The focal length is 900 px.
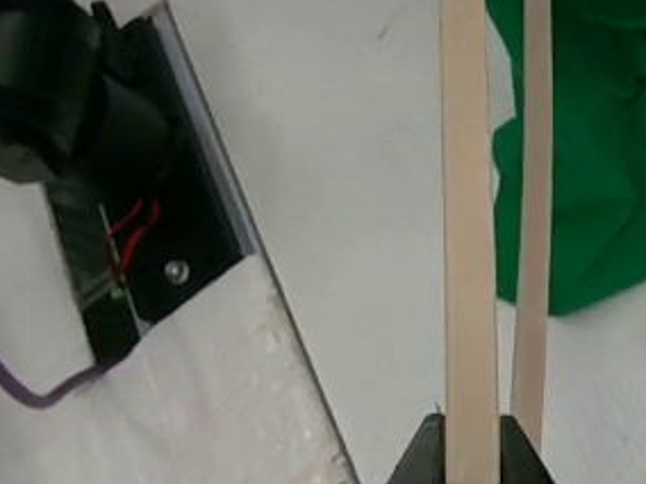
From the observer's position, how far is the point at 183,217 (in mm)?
531

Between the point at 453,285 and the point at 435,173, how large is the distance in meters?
0.353

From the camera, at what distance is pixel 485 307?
0.114m

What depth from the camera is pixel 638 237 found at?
1.242 feet

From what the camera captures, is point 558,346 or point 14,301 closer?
point 558,346

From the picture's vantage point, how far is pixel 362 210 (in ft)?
1.583

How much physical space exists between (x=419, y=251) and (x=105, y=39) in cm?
22.5

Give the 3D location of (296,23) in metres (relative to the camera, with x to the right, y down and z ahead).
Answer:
(-0.013, -0.128, 0.549)

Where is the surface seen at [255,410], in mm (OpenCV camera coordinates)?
(-34, 87, 471)

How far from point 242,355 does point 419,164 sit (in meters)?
0.138

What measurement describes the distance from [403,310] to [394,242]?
0.038 meters

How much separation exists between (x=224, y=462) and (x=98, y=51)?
234mm

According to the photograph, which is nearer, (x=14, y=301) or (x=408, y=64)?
(x=408, y=64)

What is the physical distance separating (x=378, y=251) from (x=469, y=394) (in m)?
0.357

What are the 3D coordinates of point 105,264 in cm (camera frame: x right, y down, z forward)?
(-12.7, 1.5, 56.5)

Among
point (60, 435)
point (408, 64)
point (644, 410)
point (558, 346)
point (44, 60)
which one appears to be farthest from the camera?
point (60, 435)

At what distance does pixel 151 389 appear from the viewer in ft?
1.684

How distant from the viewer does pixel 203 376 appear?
496 millimetres

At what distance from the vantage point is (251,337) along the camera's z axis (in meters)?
0.487

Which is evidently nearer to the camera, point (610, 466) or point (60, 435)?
point (610, 466)

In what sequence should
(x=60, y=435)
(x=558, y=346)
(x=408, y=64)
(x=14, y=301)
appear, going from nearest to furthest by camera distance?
(x=558, y=346), (x=408, y=64), (x=60, y=435), (x=14, y=301)

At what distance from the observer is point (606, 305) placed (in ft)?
1.284

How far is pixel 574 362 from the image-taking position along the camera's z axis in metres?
0.391
